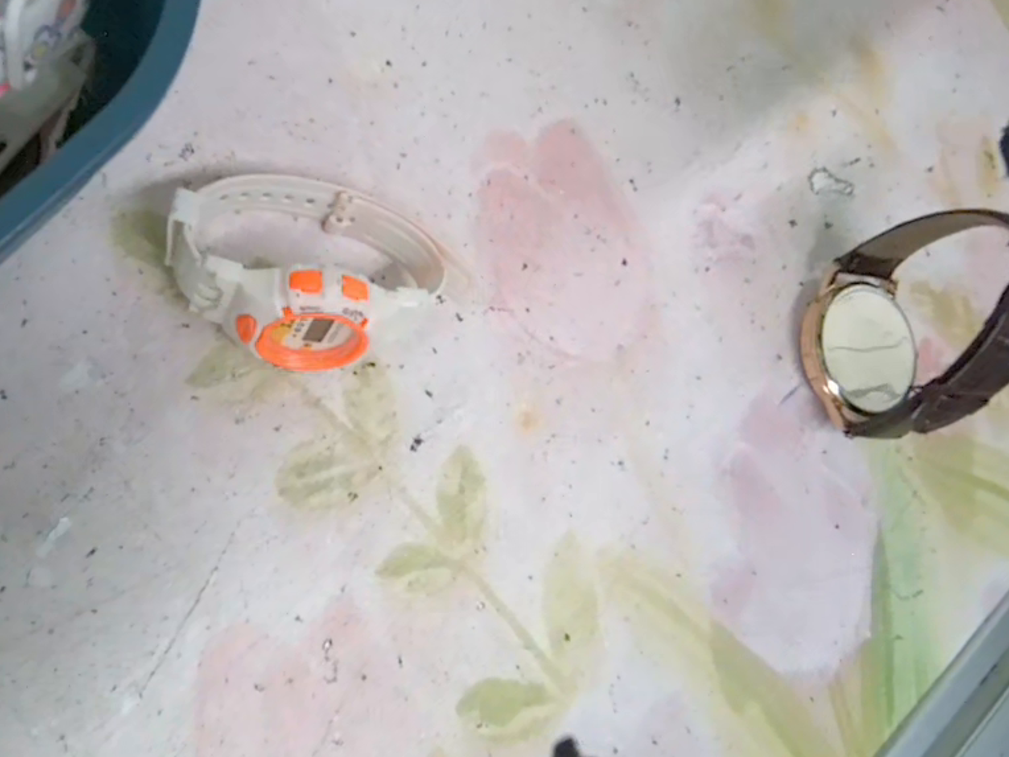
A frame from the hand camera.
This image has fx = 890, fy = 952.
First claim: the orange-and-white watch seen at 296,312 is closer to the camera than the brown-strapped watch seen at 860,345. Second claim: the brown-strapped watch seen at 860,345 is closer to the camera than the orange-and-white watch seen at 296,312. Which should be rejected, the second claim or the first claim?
the second claim
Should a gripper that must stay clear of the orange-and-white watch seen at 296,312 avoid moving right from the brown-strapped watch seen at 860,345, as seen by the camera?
no
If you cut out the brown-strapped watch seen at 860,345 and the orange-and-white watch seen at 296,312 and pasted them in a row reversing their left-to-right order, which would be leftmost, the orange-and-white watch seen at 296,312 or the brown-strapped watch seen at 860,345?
the brown-strapped watch
